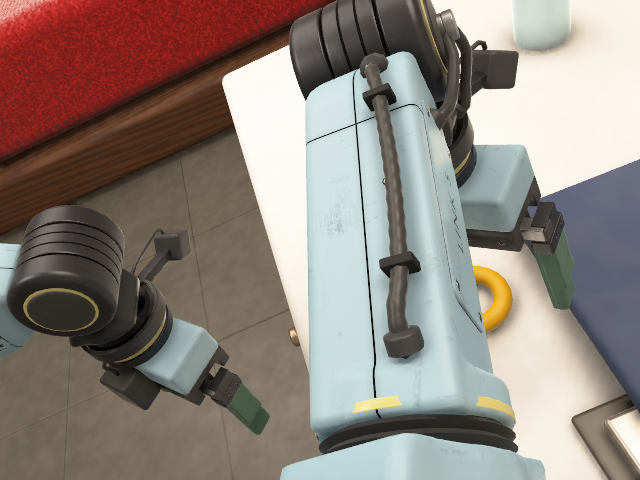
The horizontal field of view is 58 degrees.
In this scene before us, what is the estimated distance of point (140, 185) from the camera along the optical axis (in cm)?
220.4

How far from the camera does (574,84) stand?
2.120ft

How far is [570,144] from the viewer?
1.945ft

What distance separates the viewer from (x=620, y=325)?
0.414m

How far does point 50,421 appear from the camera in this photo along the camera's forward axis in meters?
1.613

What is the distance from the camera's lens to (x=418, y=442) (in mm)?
158

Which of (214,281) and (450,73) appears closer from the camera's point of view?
(450,73)

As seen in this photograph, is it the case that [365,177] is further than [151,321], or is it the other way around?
[151,321]

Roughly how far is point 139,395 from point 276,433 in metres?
0.969

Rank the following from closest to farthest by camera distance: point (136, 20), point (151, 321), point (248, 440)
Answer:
point (151, 321), point (248, 440), point (136, 20)

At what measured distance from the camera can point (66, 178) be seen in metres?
2.183

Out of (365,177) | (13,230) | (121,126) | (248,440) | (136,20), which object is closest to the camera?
(365,177)

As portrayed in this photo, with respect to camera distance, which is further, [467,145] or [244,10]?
[244,10]

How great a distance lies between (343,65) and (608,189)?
329 mm

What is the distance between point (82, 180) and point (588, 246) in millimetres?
2088

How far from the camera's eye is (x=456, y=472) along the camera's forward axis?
0.532 ft

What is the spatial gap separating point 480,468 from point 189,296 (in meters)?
1.641

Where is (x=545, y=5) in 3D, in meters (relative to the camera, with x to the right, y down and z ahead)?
(0.257, -0.267, 0.655)

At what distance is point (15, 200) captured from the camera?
218.9 cm

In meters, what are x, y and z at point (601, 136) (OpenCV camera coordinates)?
(0.287, -0.106, 0.586)

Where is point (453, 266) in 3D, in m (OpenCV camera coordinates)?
(0.048, 0.010, 0.206)

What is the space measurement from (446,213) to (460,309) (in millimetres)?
41

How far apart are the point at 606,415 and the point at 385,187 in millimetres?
307
